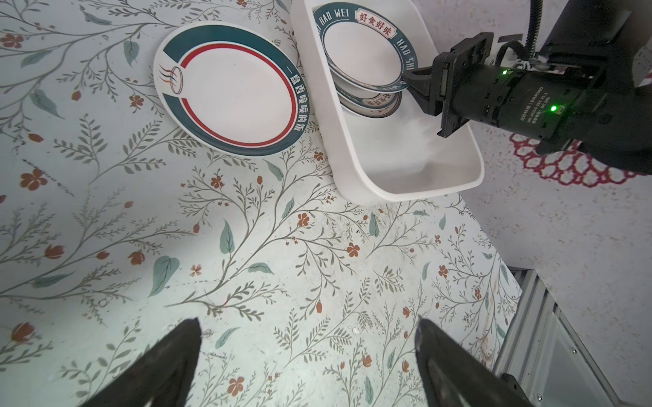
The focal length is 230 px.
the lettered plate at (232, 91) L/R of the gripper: Left.
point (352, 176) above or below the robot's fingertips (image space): Above.
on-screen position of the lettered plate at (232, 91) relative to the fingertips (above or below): Above.
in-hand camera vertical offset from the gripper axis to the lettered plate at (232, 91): Up by 75 millimeters.
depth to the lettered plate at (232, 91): 284 millimeters.
